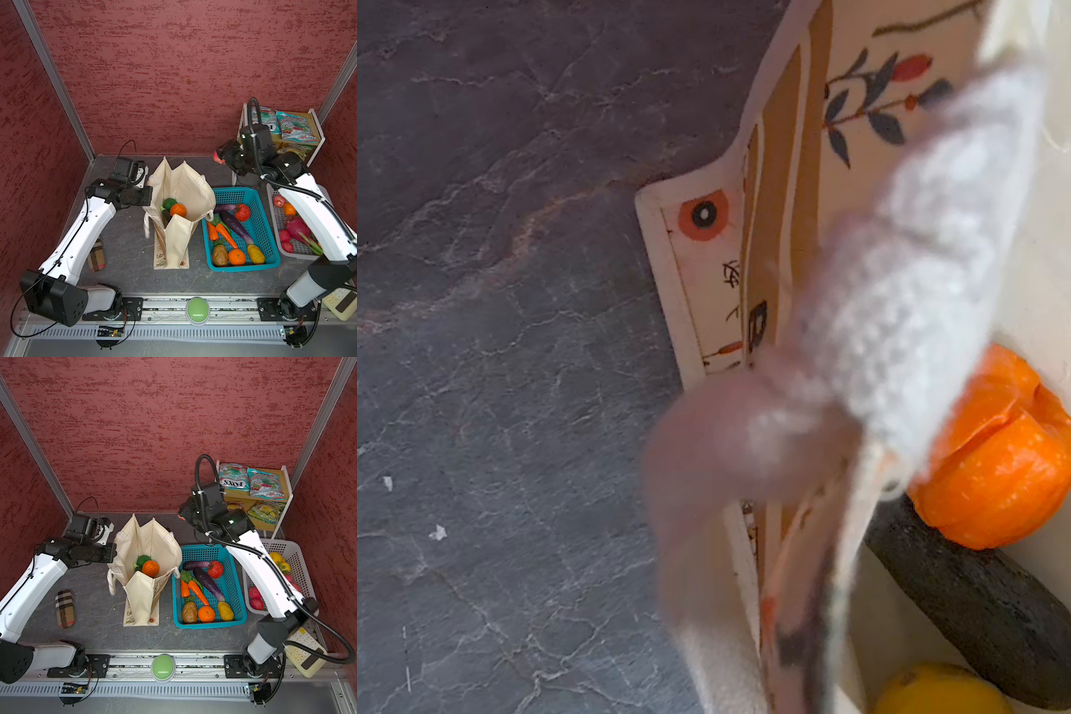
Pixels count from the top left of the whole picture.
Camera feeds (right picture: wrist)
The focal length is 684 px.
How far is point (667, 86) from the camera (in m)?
0.34
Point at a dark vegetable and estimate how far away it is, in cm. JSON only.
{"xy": [986, 611], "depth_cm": 26.7}
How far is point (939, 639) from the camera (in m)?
0.29
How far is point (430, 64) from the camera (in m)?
0.32
